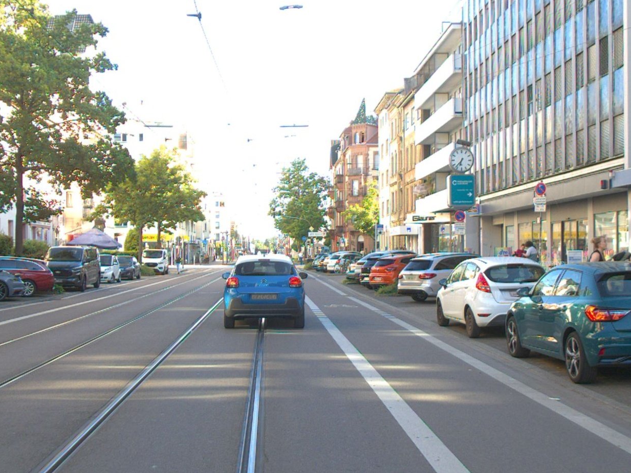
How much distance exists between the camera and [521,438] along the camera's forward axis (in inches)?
273

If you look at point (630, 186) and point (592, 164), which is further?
point (592, 164)

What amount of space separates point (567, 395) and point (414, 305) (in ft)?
47.8

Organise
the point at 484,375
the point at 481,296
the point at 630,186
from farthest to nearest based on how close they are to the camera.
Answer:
the point at 630,186, the point at 481,296, the point at 484,375

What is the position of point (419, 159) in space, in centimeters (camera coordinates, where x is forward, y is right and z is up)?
(6958, 870, 617)

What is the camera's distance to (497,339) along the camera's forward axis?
48.3ft

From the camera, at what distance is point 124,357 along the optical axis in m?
12.0

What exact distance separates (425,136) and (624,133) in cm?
3419

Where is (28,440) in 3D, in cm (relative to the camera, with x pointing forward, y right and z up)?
(664, -234, -158)

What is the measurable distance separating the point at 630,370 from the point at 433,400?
3460 millimetres

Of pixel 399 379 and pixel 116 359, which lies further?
pixel 116 359

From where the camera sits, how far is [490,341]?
14.6m

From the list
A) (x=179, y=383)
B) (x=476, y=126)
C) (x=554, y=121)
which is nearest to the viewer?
(x=179, y=383)

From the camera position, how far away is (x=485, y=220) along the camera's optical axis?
4923 centimetres

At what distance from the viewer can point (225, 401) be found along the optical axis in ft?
27.3

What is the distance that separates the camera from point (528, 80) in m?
40.4

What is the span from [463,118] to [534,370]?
43742 millimetres

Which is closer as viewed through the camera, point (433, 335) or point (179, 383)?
point (179, 383)

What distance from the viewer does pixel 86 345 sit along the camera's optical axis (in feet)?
44.2

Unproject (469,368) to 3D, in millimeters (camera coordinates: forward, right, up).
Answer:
(11217, 2080, -1708)

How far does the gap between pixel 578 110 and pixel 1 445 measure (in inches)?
1223

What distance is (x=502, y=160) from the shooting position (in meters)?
44.8

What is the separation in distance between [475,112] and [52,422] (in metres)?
45.9
